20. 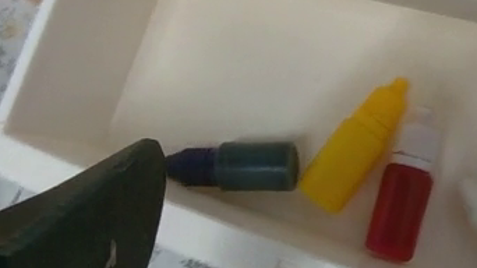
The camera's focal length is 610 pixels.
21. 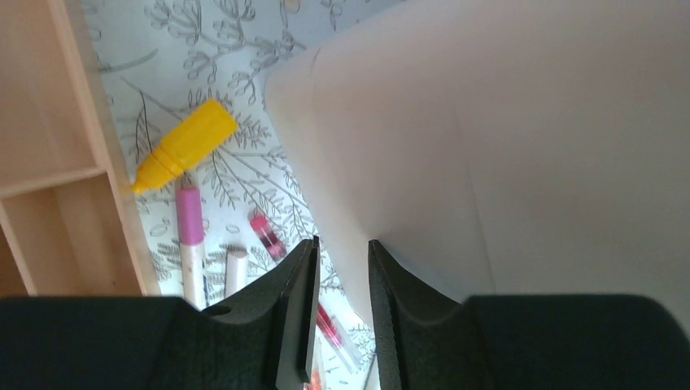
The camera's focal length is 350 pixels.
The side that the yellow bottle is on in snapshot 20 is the right.
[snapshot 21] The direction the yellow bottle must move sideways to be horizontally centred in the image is right.
